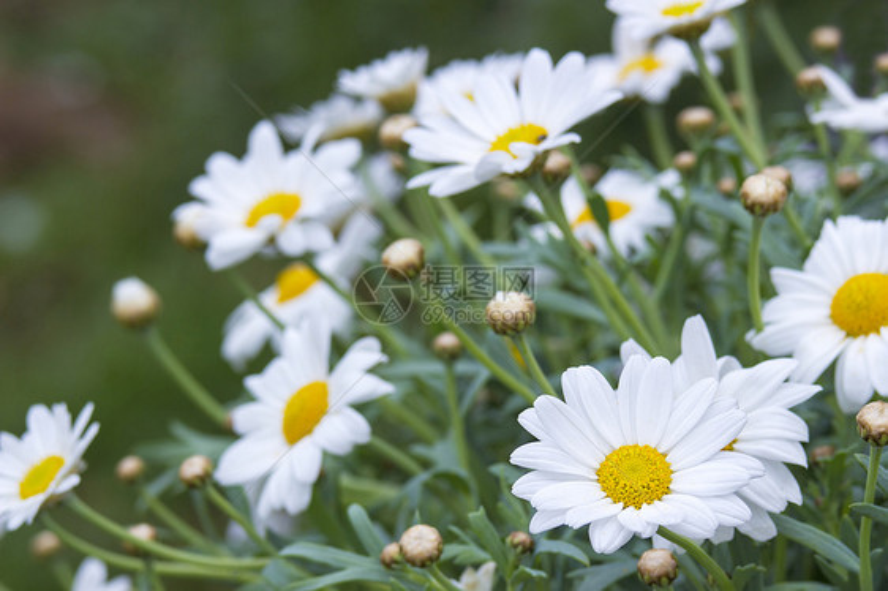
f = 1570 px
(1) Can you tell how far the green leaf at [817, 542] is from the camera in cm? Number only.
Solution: 28.1
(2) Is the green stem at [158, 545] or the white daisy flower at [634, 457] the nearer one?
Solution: white daisy flower
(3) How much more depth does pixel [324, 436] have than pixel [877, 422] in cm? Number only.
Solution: 5.9
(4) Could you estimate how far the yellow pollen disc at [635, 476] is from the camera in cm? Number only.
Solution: 26.8
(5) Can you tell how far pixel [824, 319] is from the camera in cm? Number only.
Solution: 30.1
